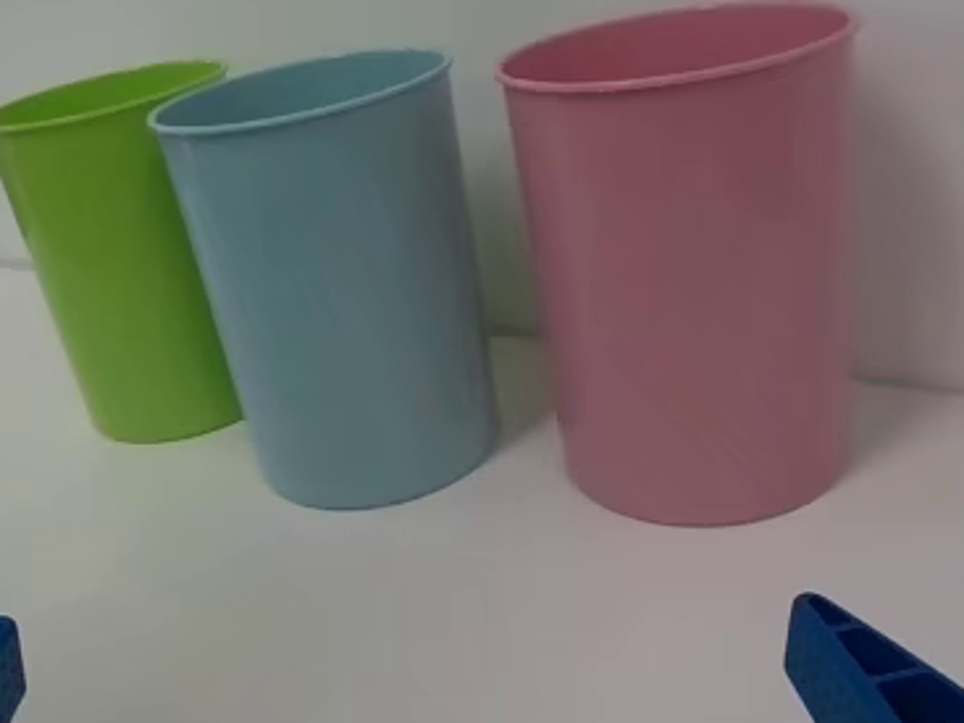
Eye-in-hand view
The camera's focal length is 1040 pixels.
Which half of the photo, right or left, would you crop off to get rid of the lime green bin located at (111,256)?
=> left
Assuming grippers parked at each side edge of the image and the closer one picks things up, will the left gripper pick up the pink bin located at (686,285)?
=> no
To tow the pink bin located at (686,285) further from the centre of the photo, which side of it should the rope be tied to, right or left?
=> right
